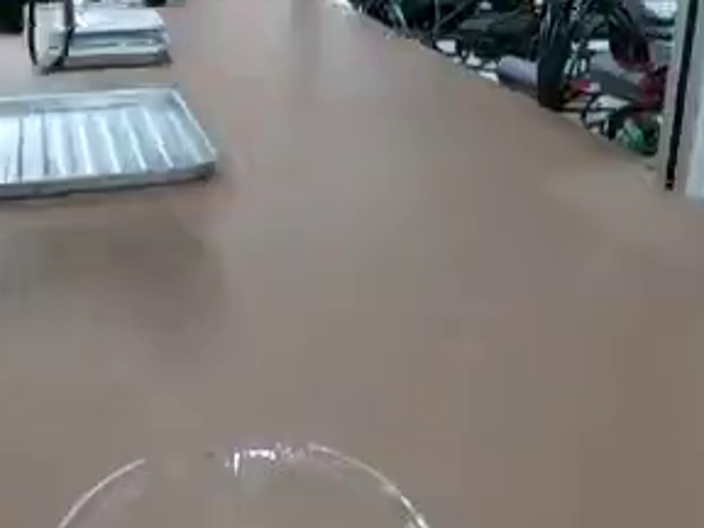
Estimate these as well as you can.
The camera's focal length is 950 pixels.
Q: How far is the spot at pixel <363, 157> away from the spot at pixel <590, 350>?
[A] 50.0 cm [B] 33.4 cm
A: B
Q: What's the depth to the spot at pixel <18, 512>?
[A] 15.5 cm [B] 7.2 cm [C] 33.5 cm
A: C
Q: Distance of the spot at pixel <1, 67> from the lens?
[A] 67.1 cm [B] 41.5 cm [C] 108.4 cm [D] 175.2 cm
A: C
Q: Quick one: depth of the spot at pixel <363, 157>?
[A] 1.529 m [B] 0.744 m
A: B
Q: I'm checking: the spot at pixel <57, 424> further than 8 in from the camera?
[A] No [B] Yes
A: B
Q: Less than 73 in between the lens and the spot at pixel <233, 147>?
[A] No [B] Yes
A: B
